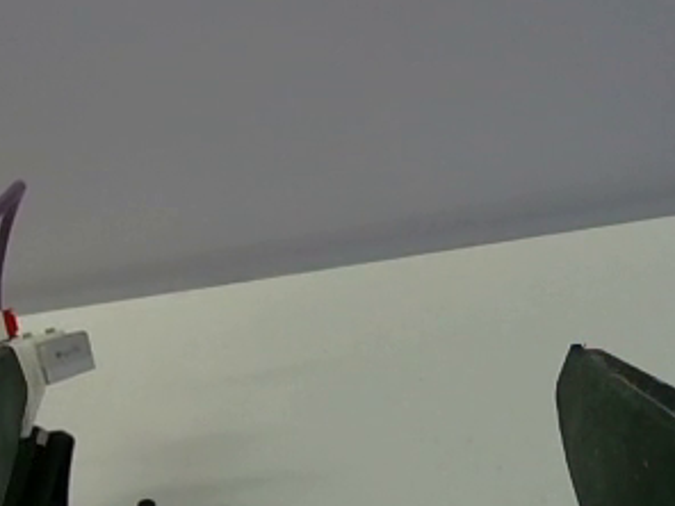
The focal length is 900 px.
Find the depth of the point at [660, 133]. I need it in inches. 29.7
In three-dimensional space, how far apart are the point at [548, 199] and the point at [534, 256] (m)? 0.065
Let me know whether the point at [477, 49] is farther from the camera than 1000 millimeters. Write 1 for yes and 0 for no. 0
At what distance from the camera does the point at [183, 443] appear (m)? 0.650
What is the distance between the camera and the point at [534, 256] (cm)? 75.5
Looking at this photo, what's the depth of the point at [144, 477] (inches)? 24.8
